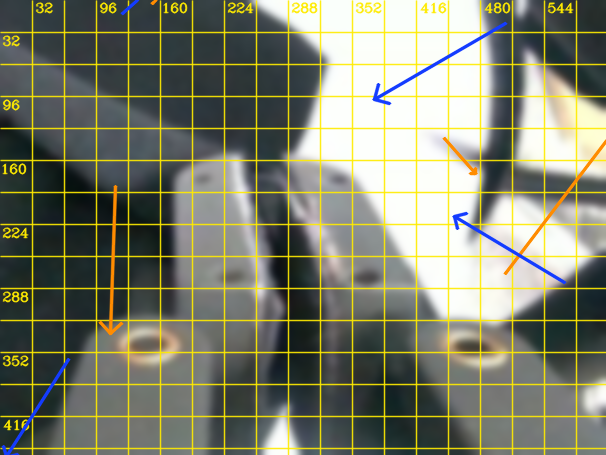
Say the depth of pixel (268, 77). It's roughly 24.3 centimeters from the lens.
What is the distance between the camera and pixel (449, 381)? I'd say 7.1 centimeters.
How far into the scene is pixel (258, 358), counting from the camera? 8.6 centimeters.
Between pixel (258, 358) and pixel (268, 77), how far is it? About 16.8 centimeters, straight-line.
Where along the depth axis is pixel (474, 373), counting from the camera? Around 7.3 centimeters.
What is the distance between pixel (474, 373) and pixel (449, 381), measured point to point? They're about 0.3 centimeters apart.
